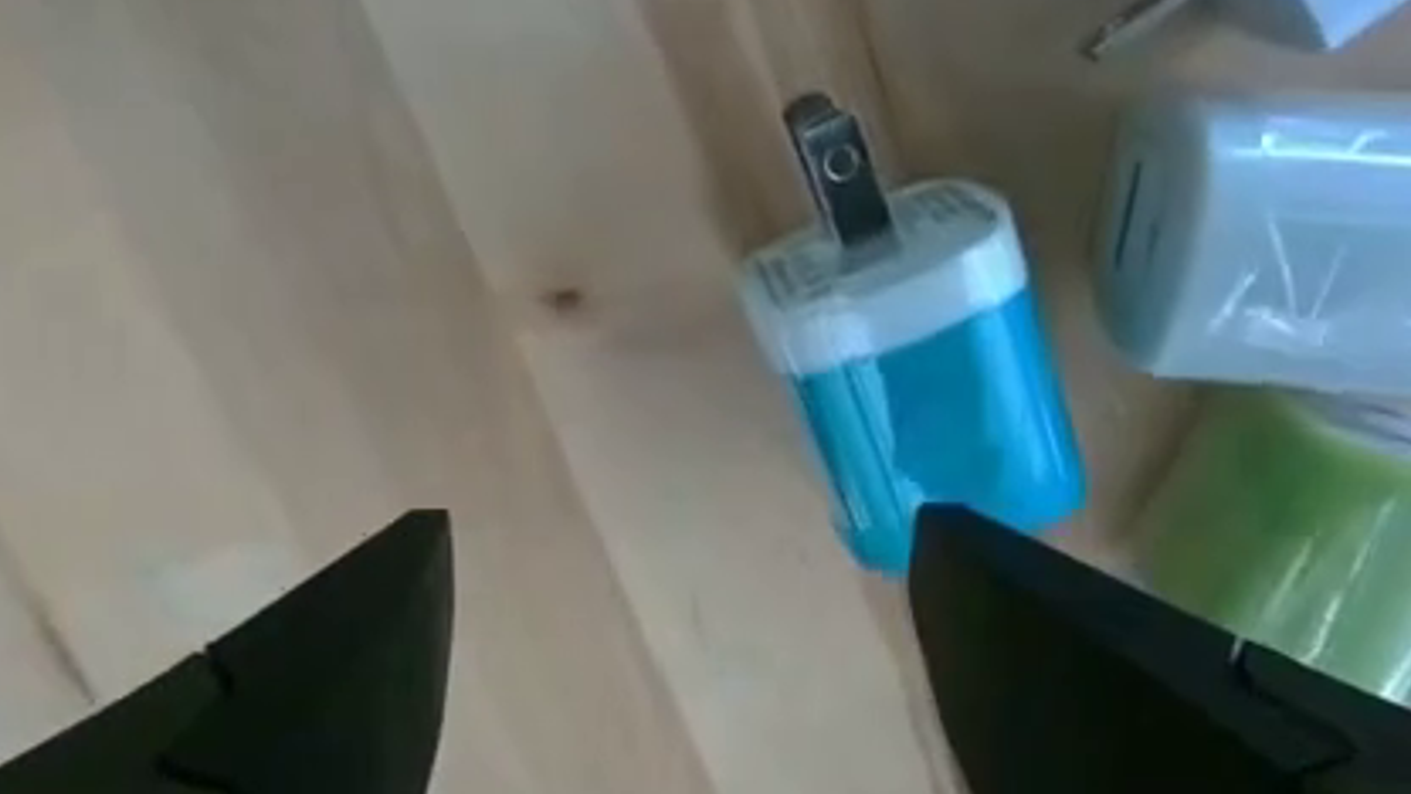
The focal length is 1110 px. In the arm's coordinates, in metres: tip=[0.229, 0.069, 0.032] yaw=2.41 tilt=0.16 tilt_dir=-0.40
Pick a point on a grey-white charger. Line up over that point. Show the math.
Grey-white charger: pixel (1321, 235)
Spot straight below the gripper: (731, 394)
Error right in the picture ≈ 0.056 m
Error up in the picture ≈ 0.032 m
Picture right, in the arm's axes = (cos(yaw), sin(yaw)) = (cos(2.41), sin(2.41)) = (-0.744, 0.668)
Picture up, in the arm's axes = (-sin(yaw), cos(yaw)) = (-0.668, -0.744)
Move = error right * picture right + error up * picture up = 0.056 * (-0.744, 0.668) + 0.032 * (-0.668, -0.744) = (-0.063, 0.014) m
Target = tip + move = (0.229, 0.069) + (-0.063, 0.014) = (0.166, 0.083) m
Distance to move = sqrt((-0.063)^2 + 0.014^2) = 0.065 m
Lined up before moving (within 0.02 m)? 0.065 >= 0.02, so no
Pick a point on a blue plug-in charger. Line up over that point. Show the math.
Blue plug-in charger: pixel (917, 395)
Spot straight below the gripper: (731, 394)
Error right in the picture ≈ 0.020 m
Error up in the picture ≈ 0.014 m
Picture right, in the arm's axes = (cos(yaw), sin(yaw)) = (cos(2.41), sin(2.41)) = (-0.744, 0.668)
Picture up, in the arm's axes = (-sin(yaw), cos(yaw)) = (-0.668, -0.744)
Move = error right * picture right + error up * picture up = 0.020 * (-0.744, 0.668) + 0.014 * (-0.668, -0.744) = (-0.024, 0.003) m
Target = tip + move = (0.229, 0.069) + (-0.024, 0.003) = (0.205, 0.072) m
Distance to move = sqrt((-0.024)^2 + 0.003^2) = 0.024 m
Lined up before moving (within 0.02 m)? 0.024 >= 0.02, so no
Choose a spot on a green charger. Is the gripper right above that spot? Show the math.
Green charger: pixel (1321, 554)
Spot straight below the gripper: (731, 394)
Error right in the picture ≈ 0.066 m
Error up in the picture ≈ -0.005 m
Picture right, in the arm's axes = (cos(yaw), sin(yaw)) = (cos(2.41), sin(2.41)) = (-0.744, 0.668)
Picture up, in the arm's axes = (-sin(yaw), cos(yaw)) = (-0.668, -0.744)
Move = error right * picture right + error up * picture up = 0.066 * (-0.744, 0.668) + (-0.005) * (-0.668, -0.744) = (-0.046, 0.048) m
Target = tip + move = (0.229, 0.069) + (-0.046, 0.048) = (0.183, 0.117) m
Distance to move = sqrt((-0.046)^2 + 0.048^2) = 0.066 m
Lined up (within 0.02 m)? 0.066 >= 0.02, so no
